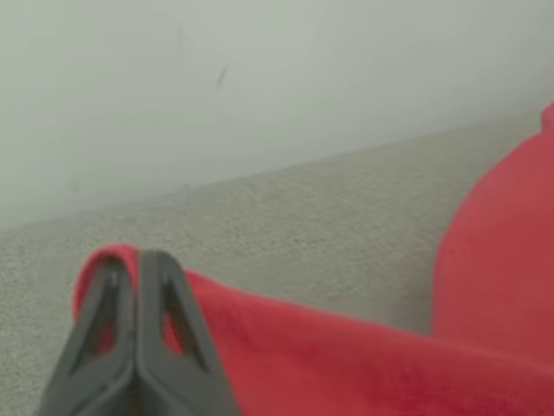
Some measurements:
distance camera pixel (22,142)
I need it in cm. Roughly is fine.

46 cm.

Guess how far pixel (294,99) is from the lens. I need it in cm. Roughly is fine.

56 cm.

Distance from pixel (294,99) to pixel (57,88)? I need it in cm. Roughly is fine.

20 cm.

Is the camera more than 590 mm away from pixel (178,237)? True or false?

False.

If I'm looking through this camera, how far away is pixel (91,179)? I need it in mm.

498 mm.

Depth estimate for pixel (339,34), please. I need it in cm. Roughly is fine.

55 cm.

